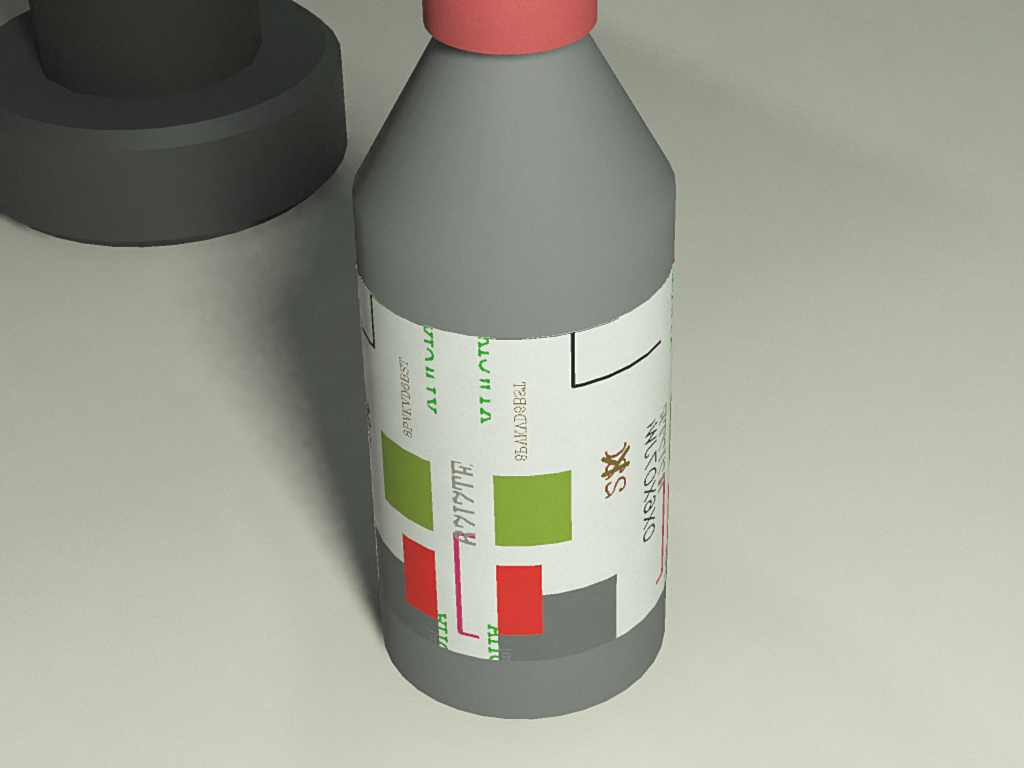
Q1. What distance is the bottle located at (x=517, y=364) from the camera at in centimetres? No need to be exact. Tell me briefly.
A1. Looks like 37 centimetres.

Q2. i need the depth for the spot at (x=668, y=463)
(Unit: centimetres) No need to be exact. Tell me briefly.
A2. Looks like 42 centimetres.

Q3. Distance of the spot at (x=465, y=402) from the lens in centimetres? No need to be exact. Tell me briefly.
A3. 38 centimetres from the camera.

Q4. How far off is the spot at (x=523, y=394) from whoever took this picture in centimetres? No need to be exact. Tell me briefly.
A4. Estimated at 38 centimetres.

Q5. the depth at the spot at (x=127, y=0) in centimetres? No need to be exact. Tell me briefly.
A5. It's 56 centimetres away.

Q6. Tell me how far into the scene the spot at (x=876, y=521) sits, measured from the camera. (Unit: centimetres) No need to be exact. Tell me briefly.
A6. Around 47 centimetres.

Q7. Need the farther of the spot at (x=634, y=630) and the spot at (x=680, y=372) from the camera. Tell me briefly.
A7. It's the spot at (x=680, y=372).

